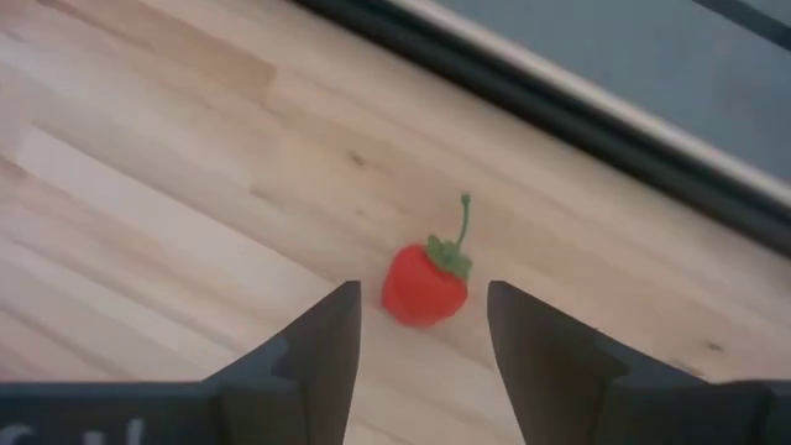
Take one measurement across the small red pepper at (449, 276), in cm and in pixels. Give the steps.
Real span ≈ 3.2 cm
Edges: (421, 245), (466, 296)
Apparent span = sqrt((466 - 421)^2 + (296 - 245)^2) = 68 px
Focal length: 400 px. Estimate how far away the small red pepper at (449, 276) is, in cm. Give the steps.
Distance = focal length * real span / apparent span = 400 * 3.2 / 68 = 18.8 cm
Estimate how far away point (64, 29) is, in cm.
22.9
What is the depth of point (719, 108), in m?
1.23
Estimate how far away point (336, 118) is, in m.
0.23
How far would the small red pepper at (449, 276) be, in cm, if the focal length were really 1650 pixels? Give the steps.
Distance = focal length * real span / apparent span = 1650 * 3.2 / 68 = 77.6 cm
